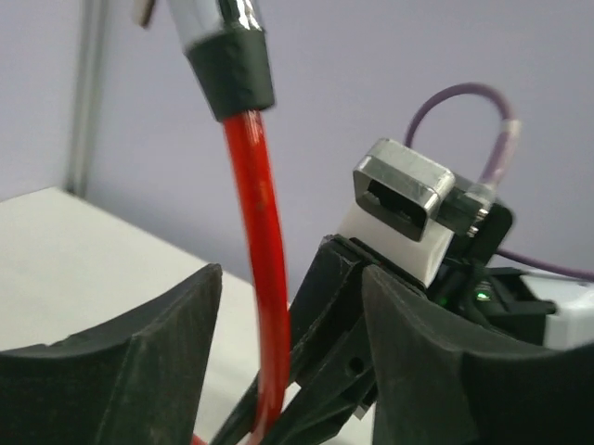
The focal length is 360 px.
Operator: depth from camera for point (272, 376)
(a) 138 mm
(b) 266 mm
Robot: a
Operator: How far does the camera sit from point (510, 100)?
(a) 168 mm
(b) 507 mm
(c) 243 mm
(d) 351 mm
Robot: b
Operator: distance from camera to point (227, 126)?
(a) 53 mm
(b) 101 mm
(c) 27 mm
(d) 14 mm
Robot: b
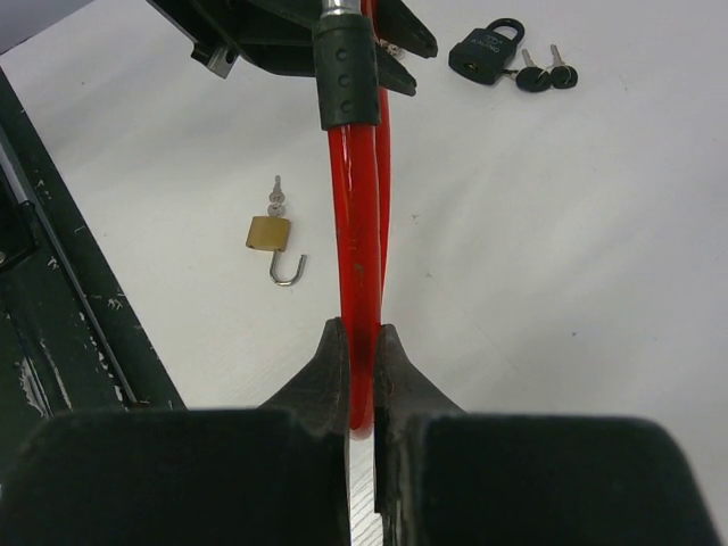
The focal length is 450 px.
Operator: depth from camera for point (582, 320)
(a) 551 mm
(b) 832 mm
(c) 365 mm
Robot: c
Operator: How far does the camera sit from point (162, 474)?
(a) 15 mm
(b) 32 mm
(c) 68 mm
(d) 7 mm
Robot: b
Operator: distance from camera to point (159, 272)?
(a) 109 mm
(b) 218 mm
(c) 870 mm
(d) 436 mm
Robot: d
